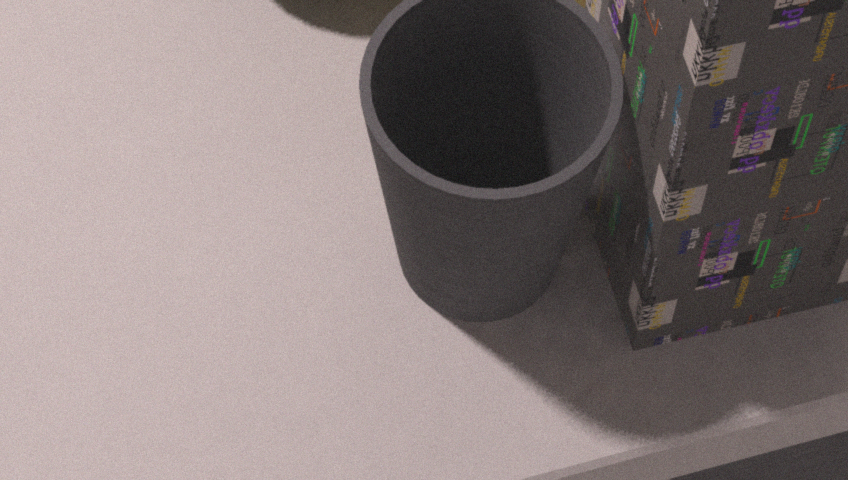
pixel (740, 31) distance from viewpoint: 474 millimeters
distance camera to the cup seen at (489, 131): 621 millimeters
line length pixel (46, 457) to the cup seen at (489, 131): 158 millimeters
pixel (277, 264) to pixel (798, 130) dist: 178 millimeters
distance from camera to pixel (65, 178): 646 millimeters
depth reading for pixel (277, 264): 633 millimeters
